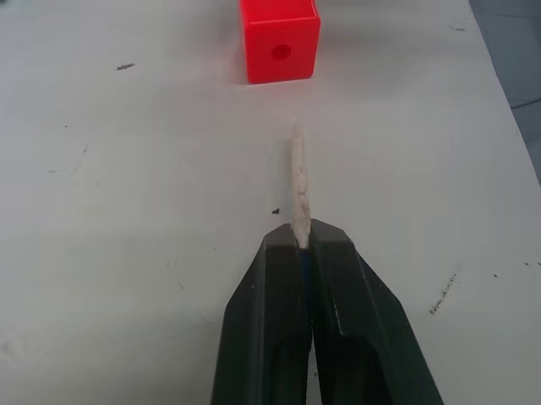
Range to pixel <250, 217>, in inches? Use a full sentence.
The camera sees pixel <250, 217> at a depth of 4.7 inches.
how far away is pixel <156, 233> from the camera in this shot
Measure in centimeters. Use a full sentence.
Pixel <156, 233> has a depth from the camera of 11.7 centimeters.
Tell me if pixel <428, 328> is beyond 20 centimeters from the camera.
No
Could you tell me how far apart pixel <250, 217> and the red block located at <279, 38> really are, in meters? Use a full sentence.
In the real scene, pixel <250, 217> and the red block located at <279, 38> are separated by 0.071 meters, point to point.
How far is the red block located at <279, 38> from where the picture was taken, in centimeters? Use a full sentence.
The distance between the lens and the red block located at <279, 38> is 12.9 centimeters.
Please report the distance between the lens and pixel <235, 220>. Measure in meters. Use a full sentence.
Measured from the camera, pixel <235, 220> is 0.118 meters away.
